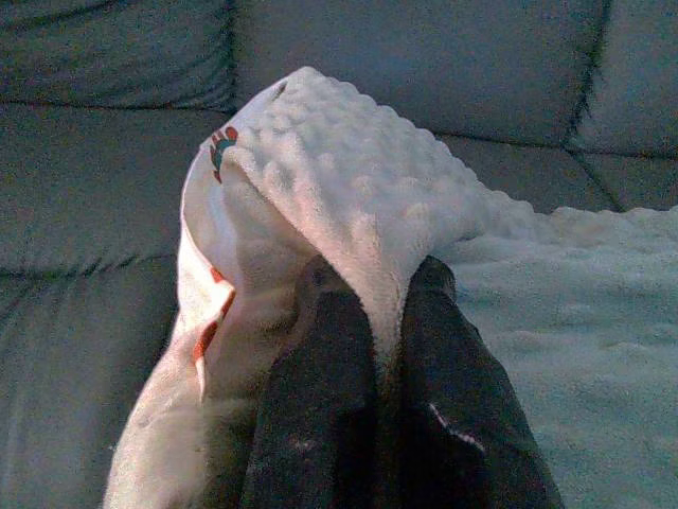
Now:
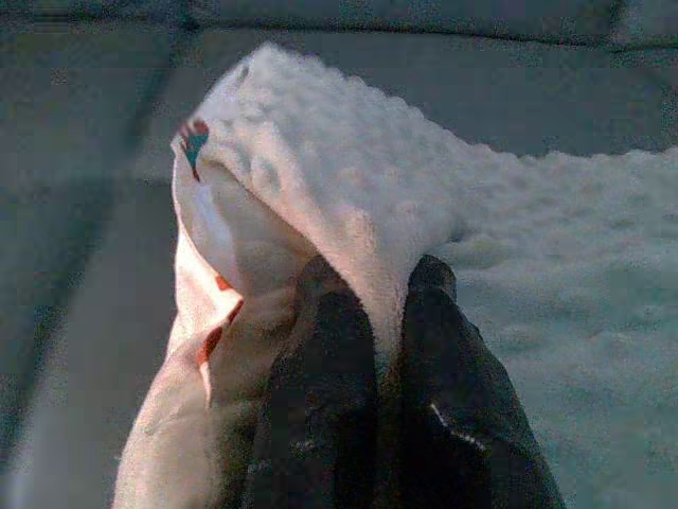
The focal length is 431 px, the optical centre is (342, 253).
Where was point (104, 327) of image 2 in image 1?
hidden
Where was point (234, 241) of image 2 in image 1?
moved
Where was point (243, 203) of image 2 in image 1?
moved
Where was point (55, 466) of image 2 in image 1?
hidden
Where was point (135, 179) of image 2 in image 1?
hidden
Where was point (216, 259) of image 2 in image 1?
moved
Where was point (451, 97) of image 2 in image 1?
hidden
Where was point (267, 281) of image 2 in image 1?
moved
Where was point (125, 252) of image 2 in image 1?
hidden
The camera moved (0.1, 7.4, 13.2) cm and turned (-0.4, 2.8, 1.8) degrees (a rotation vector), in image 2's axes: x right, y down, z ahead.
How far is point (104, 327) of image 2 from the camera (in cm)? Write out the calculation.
Same point in image 1: hidden, so can't triangulate
Depth by eye ~ 22.0 cm
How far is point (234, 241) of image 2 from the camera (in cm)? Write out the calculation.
Same point in image 1: it moved, so can't triangulate
Depth by eye ~ 10.3 cm
